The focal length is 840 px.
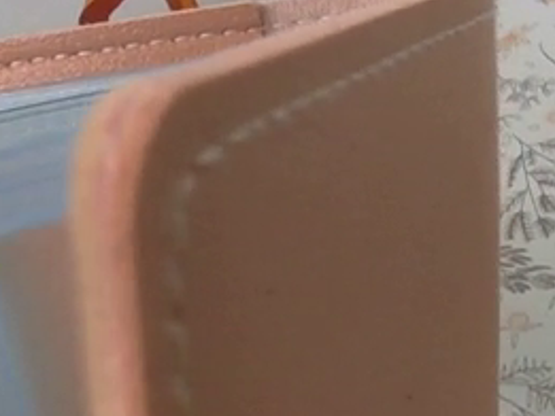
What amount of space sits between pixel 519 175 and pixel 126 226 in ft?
1.500

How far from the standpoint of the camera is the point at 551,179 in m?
0.467

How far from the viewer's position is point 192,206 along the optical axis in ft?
0.176

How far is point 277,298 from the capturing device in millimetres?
64

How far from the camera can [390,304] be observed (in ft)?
0.275

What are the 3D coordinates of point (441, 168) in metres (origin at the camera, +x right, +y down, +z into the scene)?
(0.018, -0.004, 0.095)

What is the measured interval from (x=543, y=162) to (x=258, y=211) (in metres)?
0.446

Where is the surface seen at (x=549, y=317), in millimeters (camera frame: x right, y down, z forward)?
(131, 53, 403)

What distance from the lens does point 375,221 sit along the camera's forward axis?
79mm

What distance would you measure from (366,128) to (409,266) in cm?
1.8

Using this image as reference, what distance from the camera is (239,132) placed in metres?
0.058

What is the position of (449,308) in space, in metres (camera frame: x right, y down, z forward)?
(0.021, 0.012, 0.101)

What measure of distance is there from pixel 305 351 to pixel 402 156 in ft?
0.084

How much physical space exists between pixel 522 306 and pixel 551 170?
0.094 metres

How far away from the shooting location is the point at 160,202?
51mm

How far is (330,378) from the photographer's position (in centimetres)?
7.3

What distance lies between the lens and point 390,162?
82mm

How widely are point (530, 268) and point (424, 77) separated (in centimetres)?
36.3
